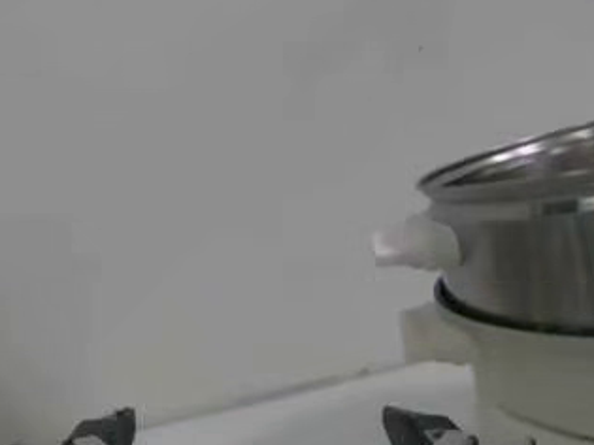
the depth at the point at column 227, row 163? In cm, please. Answer: 67 cm
How far away does the point at column 272, row 366 sit from the point where this was shot? In cm, please. Answer: 70 cm
I'm checking: the point at column 91, row 140 further than 30 cm from the camera? Write 1 for yes and 0 for no. Answer: 1
Now find how far the point at column 63, row 332 is from the point at column 16, row 159. In cm, please. Answer: 20 cm
is the point at column 379, row 176 further away than 90 cm from cam
Write 1 for yes and 0 for no. Answer: 0
What's the camera's distance to the point at column 63, row 332? In cm, please. Answer: 68 cm
